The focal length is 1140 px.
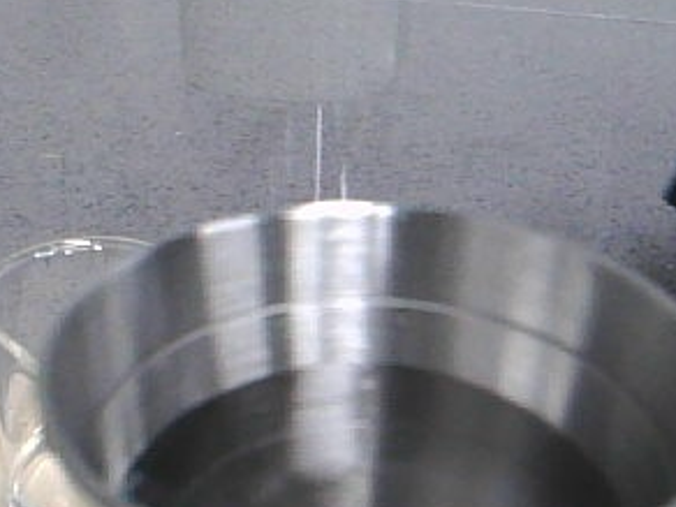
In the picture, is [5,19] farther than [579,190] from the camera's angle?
Yes

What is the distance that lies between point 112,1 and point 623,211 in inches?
14.48

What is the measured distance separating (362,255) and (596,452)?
0.025 metres

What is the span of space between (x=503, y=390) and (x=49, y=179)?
1.342ft

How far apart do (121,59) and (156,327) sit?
544 mm

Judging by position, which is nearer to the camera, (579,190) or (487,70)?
(579,190)

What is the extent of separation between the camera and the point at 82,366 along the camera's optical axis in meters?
0.086

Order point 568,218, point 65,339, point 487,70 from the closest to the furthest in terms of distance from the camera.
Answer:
point 65,339 < point 568,218 < point 487,70

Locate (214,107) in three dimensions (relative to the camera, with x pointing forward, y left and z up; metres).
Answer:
(0.564, 0.061, 0.072)

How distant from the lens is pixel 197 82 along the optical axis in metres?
0.591

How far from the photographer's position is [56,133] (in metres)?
0.526

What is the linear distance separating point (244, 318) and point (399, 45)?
0.581m

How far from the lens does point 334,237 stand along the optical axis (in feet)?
0.321

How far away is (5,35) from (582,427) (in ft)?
1.962

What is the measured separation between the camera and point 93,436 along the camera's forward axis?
0.283 ft

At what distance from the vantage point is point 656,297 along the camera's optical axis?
0.282ft

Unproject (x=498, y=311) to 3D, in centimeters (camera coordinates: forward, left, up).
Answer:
(9.8, -1.4, -0.5)

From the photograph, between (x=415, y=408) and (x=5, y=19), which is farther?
(x=5, y=19)

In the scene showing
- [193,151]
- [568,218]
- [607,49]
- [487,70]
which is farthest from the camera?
[607,49]

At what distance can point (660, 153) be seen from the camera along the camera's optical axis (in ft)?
1.773

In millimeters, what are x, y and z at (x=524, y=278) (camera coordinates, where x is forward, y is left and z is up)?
(96, -16, -2)

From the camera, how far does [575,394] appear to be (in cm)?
9.4

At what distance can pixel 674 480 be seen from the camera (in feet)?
0.265
